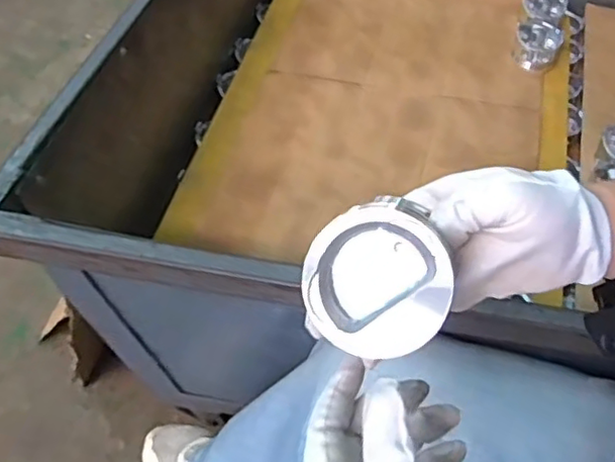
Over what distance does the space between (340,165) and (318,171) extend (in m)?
0.032

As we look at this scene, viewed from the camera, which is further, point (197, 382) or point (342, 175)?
point (197, 382)

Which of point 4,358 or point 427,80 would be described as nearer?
point 427,80

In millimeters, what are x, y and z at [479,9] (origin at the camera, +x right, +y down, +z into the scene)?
(291, -377, 990)

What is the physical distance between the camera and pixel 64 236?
0.592 meters

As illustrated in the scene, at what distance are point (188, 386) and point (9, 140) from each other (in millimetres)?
1003

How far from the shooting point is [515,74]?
2.983 feet

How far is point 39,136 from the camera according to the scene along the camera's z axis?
66.3 cm

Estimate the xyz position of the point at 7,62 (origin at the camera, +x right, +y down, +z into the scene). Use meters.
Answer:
(-0.787, -0.460, 1.791)

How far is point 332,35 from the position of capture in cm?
100.1

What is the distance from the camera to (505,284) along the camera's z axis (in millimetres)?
347

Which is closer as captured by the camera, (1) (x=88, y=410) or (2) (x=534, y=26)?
(2) (x=534, y=26)

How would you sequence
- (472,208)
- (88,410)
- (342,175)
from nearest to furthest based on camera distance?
(472,208), (342,175), (88,410)

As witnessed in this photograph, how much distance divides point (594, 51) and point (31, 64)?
1.499 m

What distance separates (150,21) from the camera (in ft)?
2.587

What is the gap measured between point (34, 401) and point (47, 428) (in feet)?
0.205

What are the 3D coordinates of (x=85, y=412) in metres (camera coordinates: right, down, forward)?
(-0.385, 0.320, 1.240)

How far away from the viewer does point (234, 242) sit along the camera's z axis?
80.3 cm

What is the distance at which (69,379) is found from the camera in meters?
1.289

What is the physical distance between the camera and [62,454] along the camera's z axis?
3.813 ft

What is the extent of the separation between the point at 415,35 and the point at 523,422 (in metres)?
0.688

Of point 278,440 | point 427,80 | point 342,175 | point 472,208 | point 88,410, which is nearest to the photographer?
point 472,208

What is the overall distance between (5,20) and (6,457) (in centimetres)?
122.8
